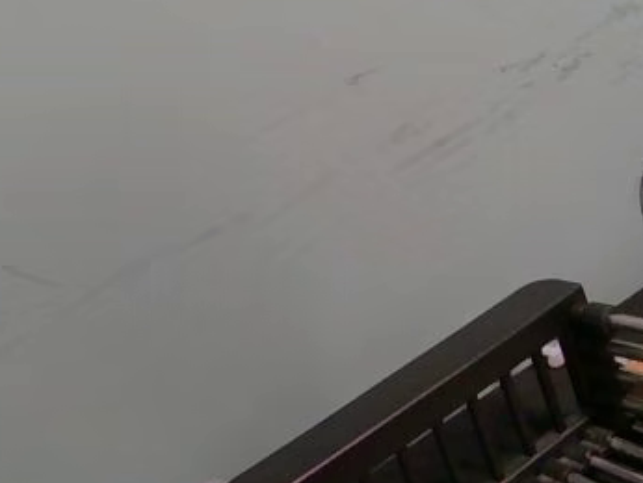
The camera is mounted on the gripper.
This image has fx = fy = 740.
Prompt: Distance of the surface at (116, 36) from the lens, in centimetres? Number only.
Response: 39.3

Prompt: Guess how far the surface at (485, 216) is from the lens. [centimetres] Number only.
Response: 55.5

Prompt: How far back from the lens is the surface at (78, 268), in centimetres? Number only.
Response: 42.5

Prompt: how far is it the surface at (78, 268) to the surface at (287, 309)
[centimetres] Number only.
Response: 14.2

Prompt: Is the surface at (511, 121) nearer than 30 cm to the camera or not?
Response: no

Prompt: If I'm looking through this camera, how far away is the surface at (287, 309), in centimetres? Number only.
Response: 49.5

